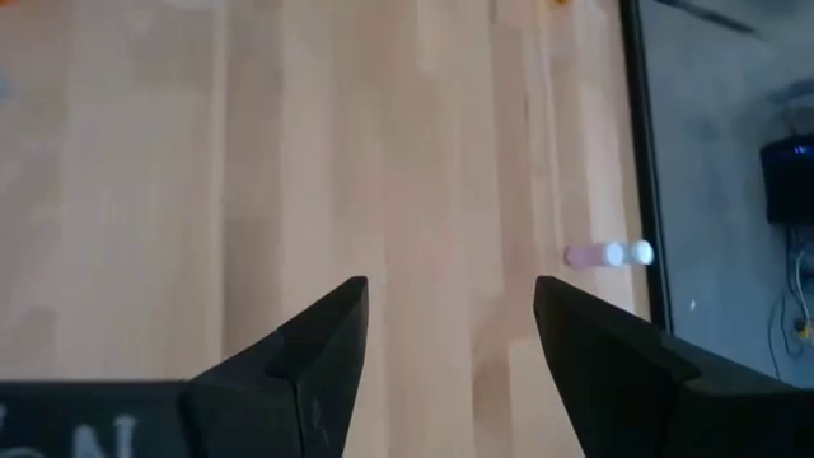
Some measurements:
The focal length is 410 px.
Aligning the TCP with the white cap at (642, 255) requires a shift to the right.
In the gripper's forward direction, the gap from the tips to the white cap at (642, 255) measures 32.5 cm.
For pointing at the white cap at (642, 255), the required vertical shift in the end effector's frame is down.
